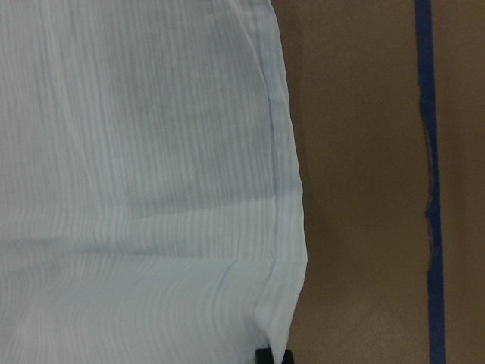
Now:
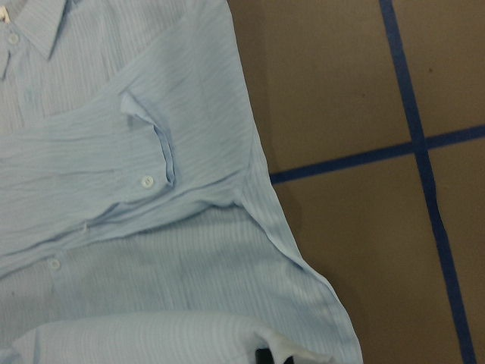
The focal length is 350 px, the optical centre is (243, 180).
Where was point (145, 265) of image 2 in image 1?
out of view
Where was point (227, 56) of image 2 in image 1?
out of view
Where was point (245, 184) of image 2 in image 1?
out of view
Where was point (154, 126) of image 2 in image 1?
out of view
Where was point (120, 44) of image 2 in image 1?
out of view
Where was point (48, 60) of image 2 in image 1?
out of view
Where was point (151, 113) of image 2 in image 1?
out of view
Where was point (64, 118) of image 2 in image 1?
out of view
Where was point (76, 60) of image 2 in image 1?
out of view
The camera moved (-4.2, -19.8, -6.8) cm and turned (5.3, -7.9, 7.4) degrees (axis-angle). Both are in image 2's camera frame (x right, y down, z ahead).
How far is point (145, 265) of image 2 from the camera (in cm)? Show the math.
Match in image 1: out of view, so can't triangulate
Depth ≈ 35.4 cm
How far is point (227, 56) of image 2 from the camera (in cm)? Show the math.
Match in image 1: out of view, so can't triangulate
Depth ≈ 31.6 cm
